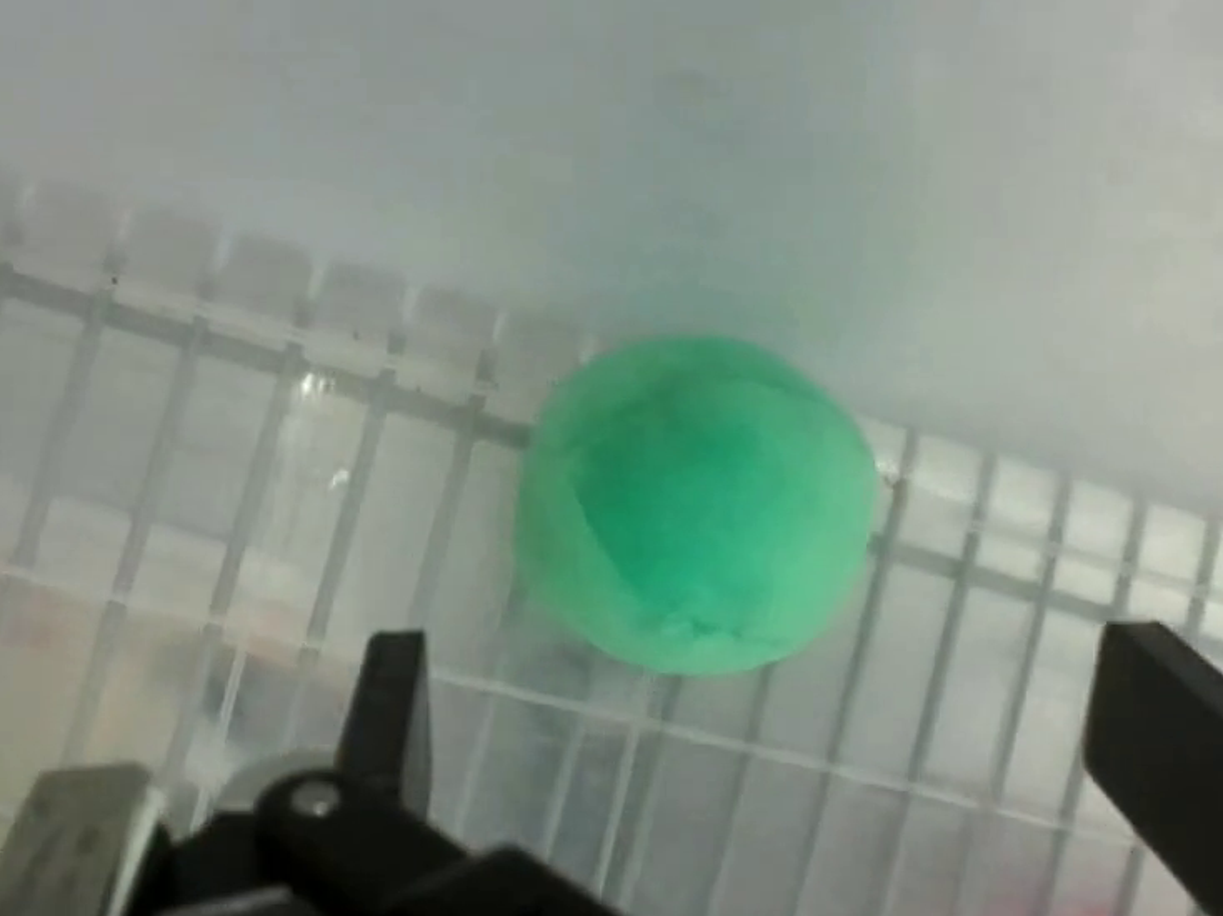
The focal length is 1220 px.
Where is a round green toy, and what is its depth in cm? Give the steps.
Pixel: (697, 508)
Endpoints: (532, 434), (856, 578)
Apparent size = sqrt((856 - 532)^2 + (578 - 434)^2) = 355 px
True size: about 6.2 cm
Distance = focal length * true size / apparent size = 1220 * 6.2 / 355 = 21.3 cm
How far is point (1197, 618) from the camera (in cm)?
29.1
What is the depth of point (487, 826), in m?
0.26
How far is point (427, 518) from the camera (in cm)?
26.3
